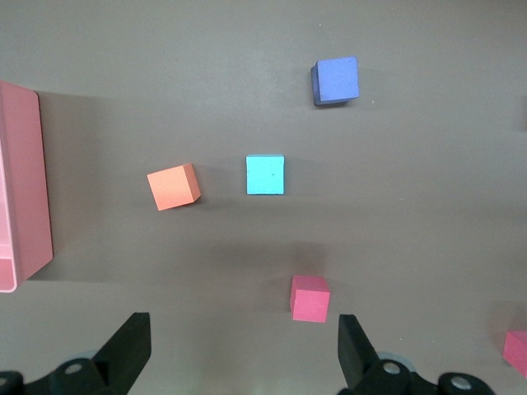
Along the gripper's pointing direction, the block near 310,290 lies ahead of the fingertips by 37.2 cm.
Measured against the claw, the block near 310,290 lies right.
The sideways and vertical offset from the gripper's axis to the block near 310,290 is 8.5 cm right and 12.3 cm down.
